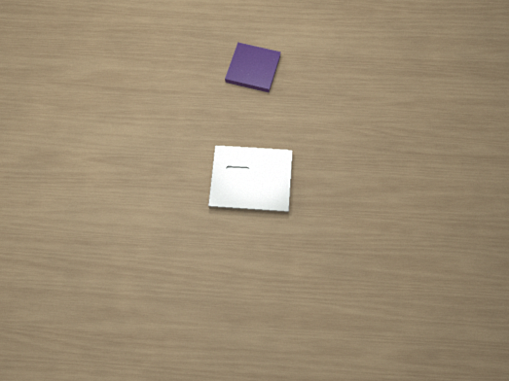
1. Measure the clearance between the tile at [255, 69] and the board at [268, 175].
Approximately 101 mm
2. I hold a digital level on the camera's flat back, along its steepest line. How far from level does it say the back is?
Approximately 22 degrees
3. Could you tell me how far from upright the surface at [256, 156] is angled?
Approximately 90 degrees
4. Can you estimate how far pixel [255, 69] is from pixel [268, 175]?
Approximately 178 mm
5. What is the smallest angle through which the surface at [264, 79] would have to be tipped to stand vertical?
Approximately 90 degrees
